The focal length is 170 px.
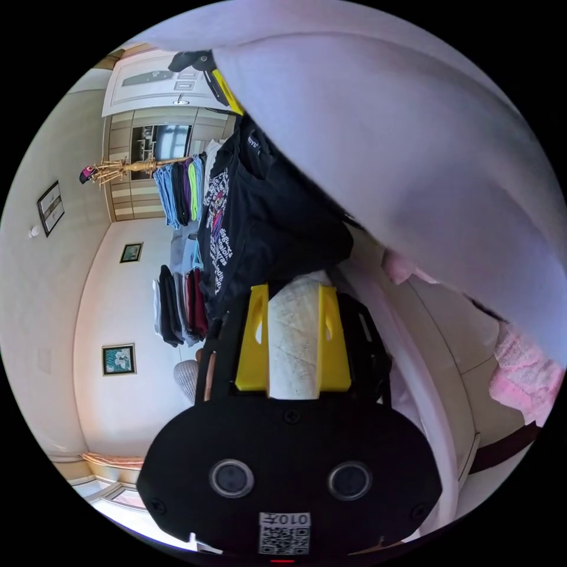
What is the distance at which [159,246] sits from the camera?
3.329 metres

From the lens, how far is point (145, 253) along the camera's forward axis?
3.071 m

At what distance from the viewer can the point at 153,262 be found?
306.9 centimetres
